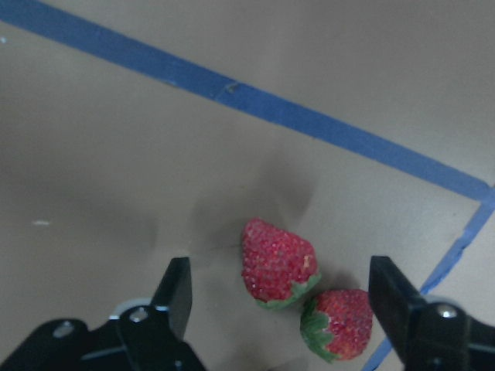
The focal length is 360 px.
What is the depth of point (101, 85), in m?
0.124
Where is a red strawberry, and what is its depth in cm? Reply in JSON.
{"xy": [281, 272], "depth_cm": 13.7}
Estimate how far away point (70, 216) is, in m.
0.142
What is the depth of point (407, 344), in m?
0.111
